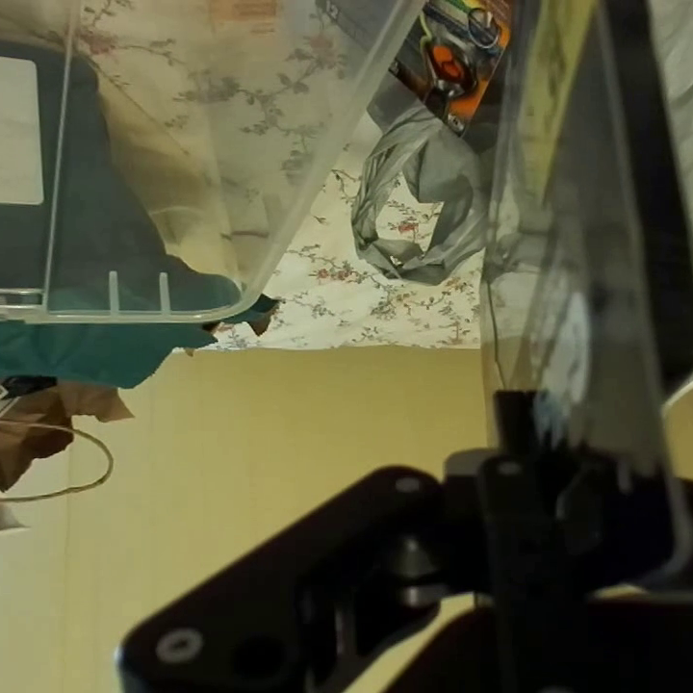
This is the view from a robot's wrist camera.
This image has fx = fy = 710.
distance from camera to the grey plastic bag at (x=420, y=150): 53.9 cm
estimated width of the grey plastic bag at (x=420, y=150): 10.6 cm
